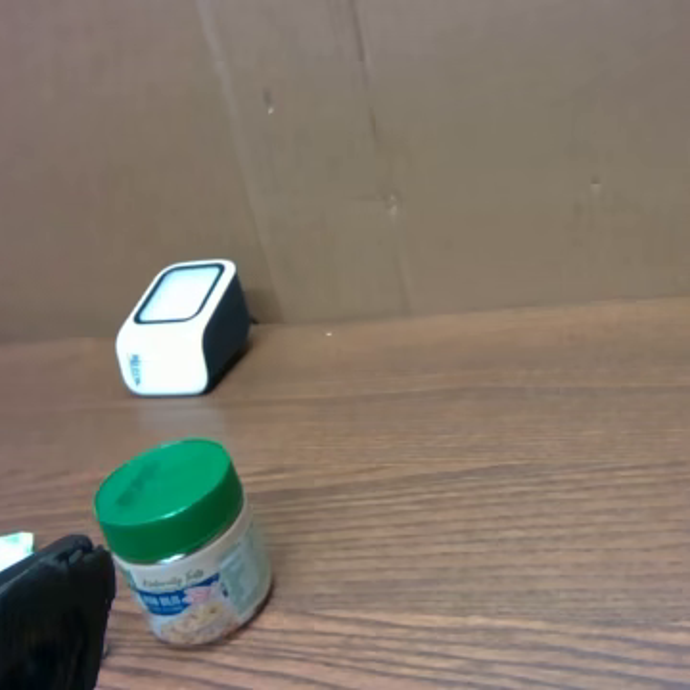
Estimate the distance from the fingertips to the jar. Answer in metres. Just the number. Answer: 0.222
